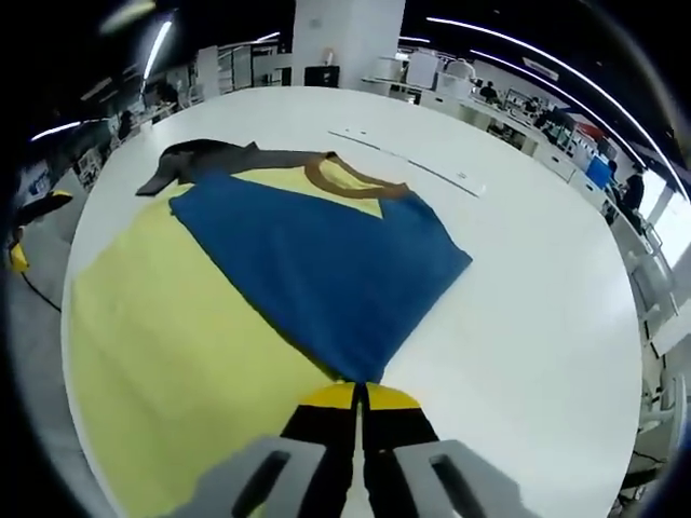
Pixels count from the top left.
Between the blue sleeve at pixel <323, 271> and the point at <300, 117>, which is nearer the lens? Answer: blue sleeve at pixel <323, 271>
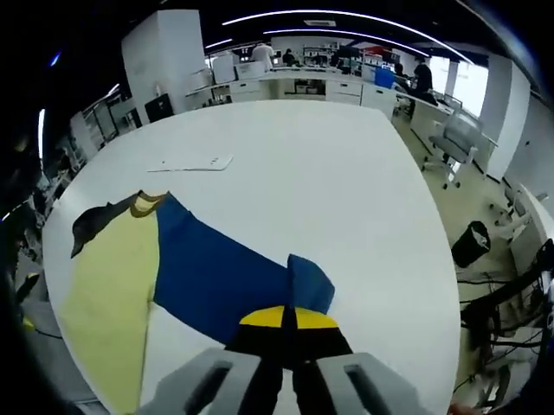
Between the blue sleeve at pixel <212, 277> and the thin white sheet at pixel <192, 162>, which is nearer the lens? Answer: blue sleeve
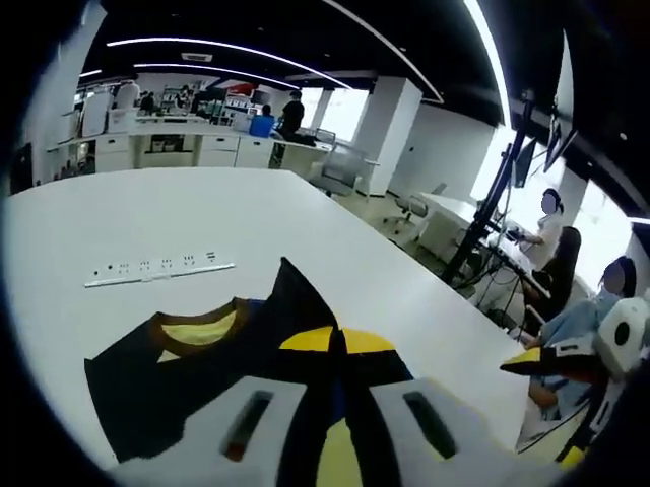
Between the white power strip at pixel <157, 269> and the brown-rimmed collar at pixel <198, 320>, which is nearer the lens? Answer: brown-rimmed collar
